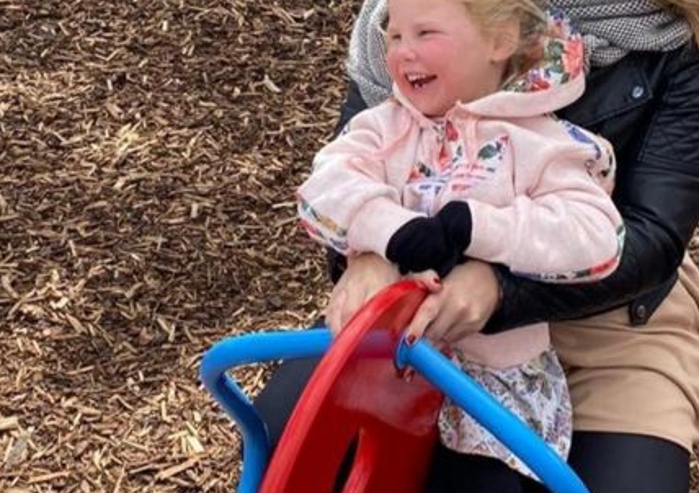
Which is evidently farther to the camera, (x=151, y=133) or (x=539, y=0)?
(x=151, y=133)

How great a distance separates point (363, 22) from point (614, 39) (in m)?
0.48

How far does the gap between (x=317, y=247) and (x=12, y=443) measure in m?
1.00

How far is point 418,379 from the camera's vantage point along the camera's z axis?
204 cm

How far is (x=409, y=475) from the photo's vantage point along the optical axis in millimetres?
2153

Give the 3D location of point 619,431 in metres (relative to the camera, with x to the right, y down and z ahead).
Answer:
(0.48, 0.33, 2.44)

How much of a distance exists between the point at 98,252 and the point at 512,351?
172 centimetres

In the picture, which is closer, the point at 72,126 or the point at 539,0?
the point at 539,0

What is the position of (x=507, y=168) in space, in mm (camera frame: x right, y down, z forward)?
(245, -121, 2144)

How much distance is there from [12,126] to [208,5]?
3.02 ft

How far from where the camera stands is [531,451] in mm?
1773

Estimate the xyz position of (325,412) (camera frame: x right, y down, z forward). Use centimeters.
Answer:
(-3, 21, 174)

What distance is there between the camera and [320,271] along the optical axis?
3660mm

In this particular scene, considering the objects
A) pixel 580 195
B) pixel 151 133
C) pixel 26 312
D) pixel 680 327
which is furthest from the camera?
pixel 151 133

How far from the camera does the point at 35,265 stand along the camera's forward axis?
368 cm

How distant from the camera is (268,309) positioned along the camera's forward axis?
355cm

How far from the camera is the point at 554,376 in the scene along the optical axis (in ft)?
7.84

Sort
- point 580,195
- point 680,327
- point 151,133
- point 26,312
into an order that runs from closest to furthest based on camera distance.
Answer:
1. point 580,195
2. point 680,327
3. point 26,312
4. point 151,133

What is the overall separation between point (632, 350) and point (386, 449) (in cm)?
71

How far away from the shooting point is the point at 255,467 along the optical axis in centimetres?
216

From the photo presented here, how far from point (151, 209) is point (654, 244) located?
6.27 feet

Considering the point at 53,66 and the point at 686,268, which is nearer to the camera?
the point at 686,268

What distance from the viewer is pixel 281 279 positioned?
364 centimetres
